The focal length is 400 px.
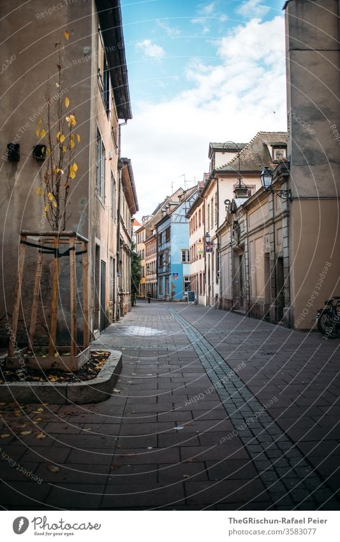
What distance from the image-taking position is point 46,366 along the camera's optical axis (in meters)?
5.35

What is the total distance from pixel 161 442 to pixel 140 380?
8.17ft

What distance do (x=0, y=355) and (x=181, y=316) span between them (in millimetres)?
13414

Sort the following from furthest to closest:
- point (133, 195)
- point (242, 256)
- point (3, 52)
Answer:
point (133, 195) > point (242, 256) > point (3, 52)

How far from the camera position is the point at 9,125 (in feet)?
29.7

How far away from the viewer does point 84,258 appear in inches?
231

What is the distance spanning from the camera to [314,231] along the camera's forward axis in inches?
488

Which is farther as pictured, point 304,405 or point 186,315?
point 186,315

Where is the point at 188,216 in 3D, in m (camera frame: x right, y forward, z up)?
(1.99, 43.62, 5.84)

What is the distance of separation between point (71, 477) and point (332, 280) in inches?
433

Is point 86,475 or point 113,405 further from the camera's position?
point 113,405

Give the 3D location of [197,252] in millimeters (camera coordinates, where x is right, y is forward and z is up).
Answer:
(2372, 35000, 1600)

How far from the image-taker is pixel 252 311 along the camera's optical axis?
1759 cm

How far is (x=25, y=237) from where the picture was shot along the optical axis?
220 inches

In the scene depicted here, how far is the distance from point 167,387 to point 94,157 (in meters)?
6.25

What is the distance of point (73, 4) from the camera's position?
30.7ft

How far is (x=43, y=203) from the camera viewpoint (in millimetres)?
8906

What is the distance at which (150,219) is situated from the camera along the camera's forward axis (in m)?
68.4

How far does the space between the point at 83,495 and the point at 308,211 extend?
11375mm

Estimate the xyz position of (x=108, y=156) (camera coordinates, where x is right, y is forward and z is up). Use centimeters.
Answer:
(-210, 1385, 391)

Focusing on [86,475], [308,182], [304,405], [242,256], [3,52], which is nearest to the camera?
[86,475]

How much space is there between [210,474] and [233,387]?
271 cm

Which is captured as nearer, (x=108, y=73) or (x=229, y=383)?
(x=229, y=383)
